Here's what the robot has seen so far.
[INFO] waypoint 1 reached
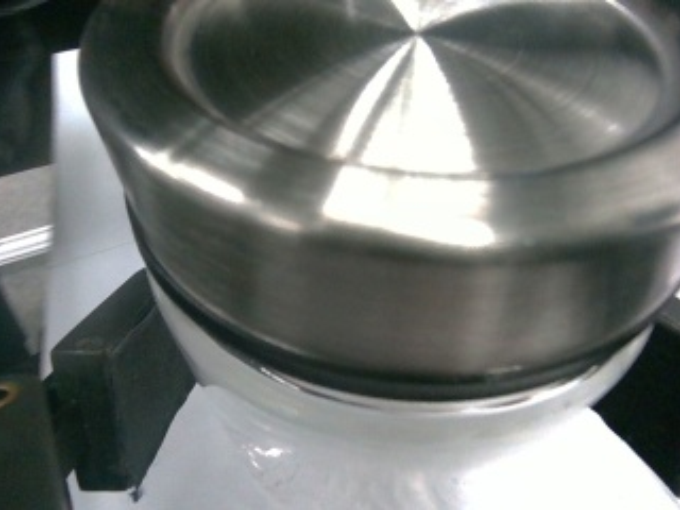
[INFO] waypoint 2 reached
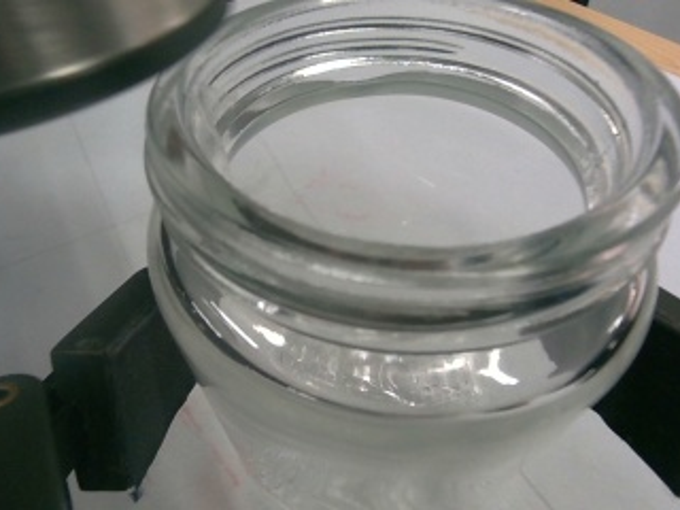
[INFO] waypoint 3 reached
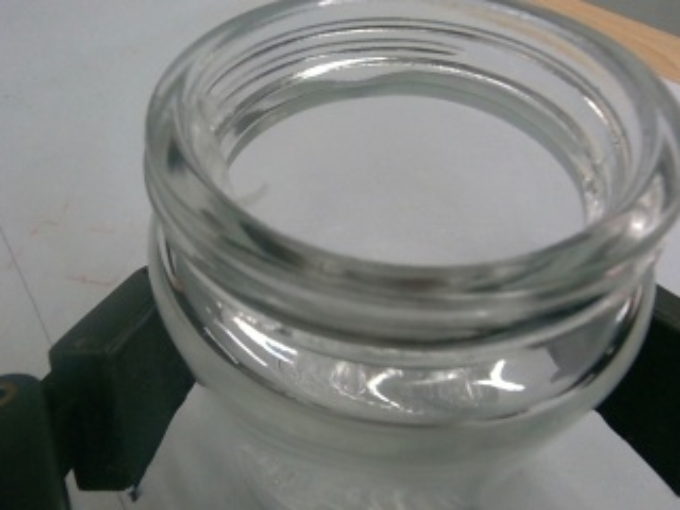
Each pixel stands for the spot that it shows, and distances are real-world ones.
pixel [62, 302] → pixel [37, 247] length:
3.1 centimetres.
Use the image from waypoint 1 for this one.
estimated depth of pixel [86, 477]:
6.7 centimetres.
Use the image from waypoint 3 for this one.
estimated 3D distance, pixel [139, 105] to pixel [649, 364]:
23.2 centimetres.
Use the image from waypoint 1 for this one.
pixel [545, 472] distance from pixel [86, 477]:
14.8 centimetres.
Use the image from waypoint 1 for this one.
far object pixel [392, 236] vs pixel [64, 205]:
Pixel [64, 205].
